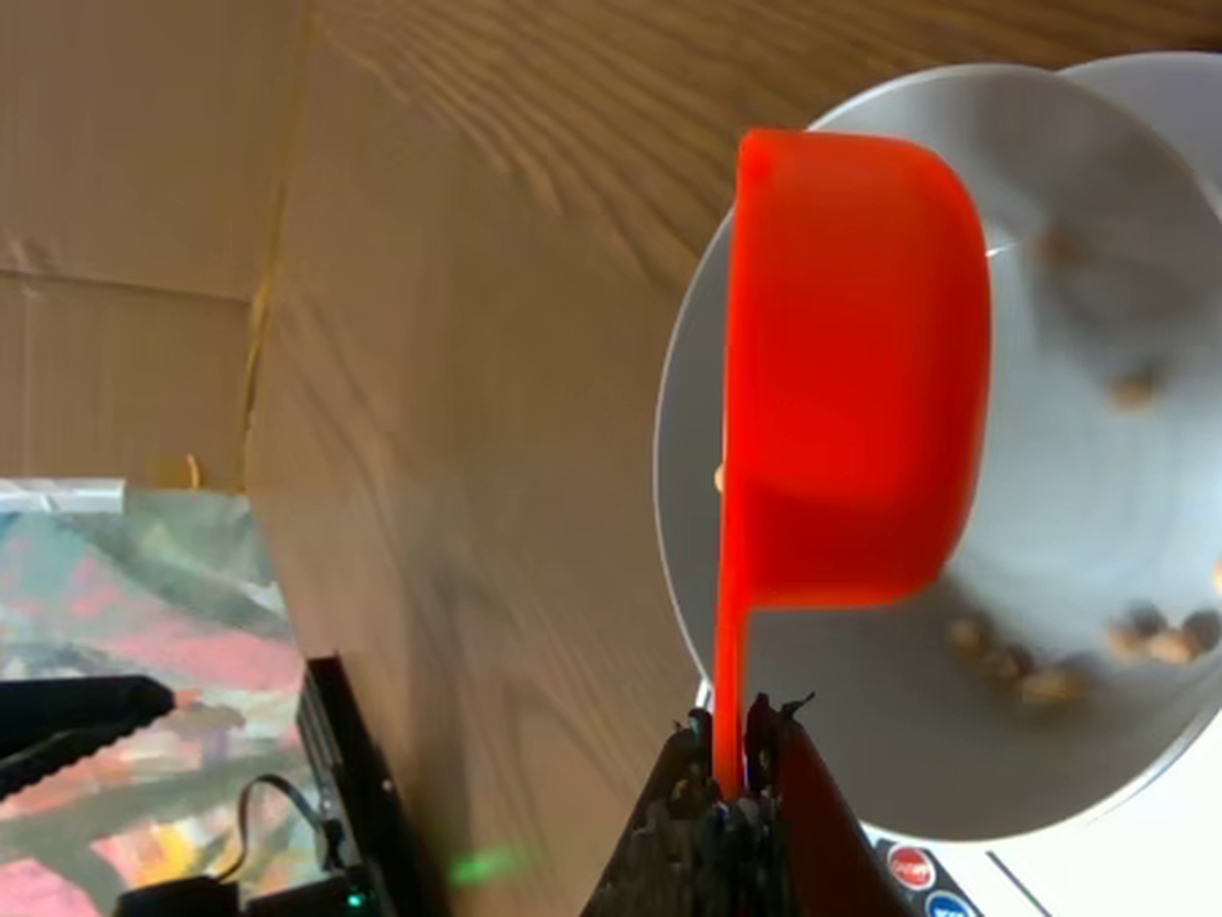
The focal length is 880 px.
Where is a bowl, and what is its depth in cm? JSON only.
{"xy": [1137, 481], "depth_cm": 14.9}
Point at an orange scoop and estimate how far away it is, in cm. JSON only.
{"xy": [861, 273], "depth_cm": 9.3}
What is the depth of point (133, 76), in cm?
68.0
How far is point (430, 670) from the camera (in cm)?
50.1
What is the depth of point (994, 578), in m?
0.171
